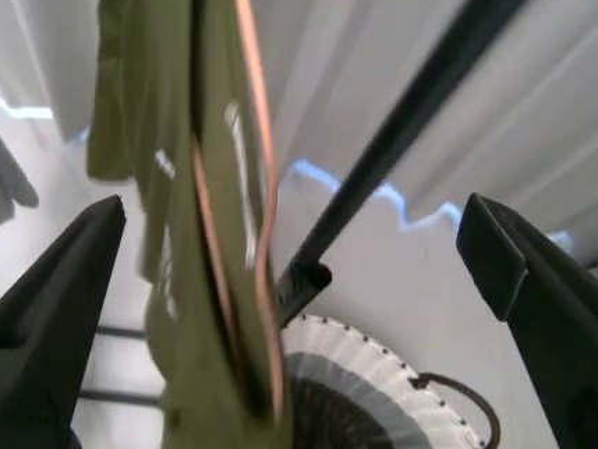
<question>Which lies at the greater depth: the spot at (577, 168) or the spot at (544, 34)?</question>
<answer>Probably the spot at (577, 168).</answer>
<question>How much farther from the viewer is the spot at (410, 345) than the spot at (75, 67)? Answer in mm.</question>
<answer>Estimated 217 mm.</answer>
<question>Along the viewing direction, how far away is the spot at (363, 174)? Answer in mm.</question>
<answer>The spot at (363, 174) sits about 305 mm away.</answer>
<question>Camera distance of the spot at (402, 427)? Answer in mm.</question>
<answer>The spot at (402, 427) sits about 865 mm away.</answer>
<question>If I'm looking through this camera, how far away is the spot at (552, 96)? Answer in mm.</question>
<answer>Looks like 943 mm.</answer>
